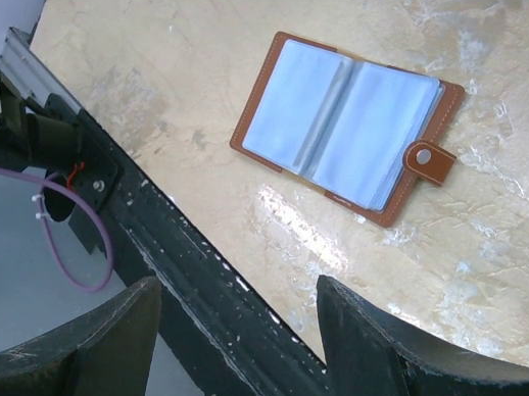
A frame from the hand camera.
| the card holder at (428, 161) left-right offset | 12 cm right |
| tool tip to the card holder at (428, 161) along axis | 11 cm |
